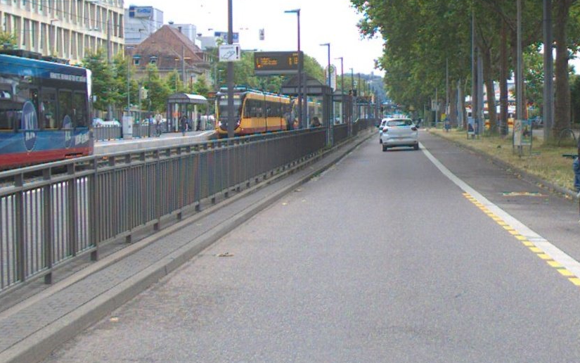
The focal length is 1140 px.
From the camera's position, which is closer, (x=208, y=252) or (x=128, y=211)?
(x=128, y=211)

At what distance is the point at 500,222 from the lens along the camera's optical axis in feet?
57.8

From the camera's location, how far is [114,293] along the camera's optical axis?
9.66m

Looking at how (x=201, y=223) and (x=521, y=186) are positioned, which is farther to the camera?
(x=521, y=186)

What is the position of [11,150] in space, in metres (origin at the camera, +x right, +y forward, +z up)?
(-7.68, 32.42, 0.83)

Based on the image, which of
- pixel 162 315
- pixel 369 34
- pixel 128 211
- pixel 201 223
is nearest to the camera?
pixel 162 315

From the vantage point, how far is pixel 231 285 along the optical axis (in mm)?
10868

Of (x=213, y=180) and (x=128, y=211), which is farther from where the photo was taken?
(x=213, y=180)

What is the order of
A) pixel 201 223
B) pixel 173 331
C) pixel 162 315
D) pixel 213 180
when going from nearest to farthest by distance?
pixel 173 331, pixel 162 315, pixel 201 223, pixel 213 180

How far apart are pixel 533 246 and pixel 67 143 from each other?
2554cm

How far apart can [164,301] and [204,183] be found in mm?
7317

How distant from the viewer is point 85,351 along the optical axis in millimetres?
7768

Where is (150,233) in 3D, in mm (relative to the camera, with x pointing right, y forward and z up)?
(-1687, 14101, -592)

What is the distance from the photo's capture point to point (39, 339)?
763 centimetres

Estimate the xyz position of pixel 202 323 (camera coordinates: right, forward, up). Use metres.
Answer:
(-0.67, 8.95, -1.04)

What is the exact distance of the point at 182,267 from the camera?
1189 cm

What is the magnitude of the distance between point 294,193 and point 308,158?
39.9 feet

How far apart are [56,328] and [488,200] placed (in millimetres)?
15683

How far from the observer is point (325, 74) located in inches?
2215

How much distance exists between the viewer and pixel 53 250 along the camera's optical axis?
9764 millimetres

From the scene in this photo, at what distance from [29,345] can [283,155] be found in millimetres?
21565

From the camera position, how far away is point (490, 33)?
7425 centimetres

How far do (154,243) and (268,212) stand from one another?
646cm
